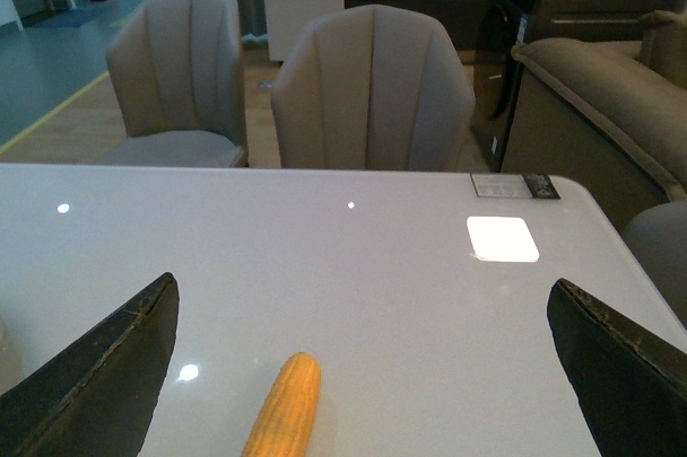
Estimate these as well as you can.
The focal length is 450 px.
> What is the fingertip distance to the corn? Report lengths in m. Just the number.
0.315
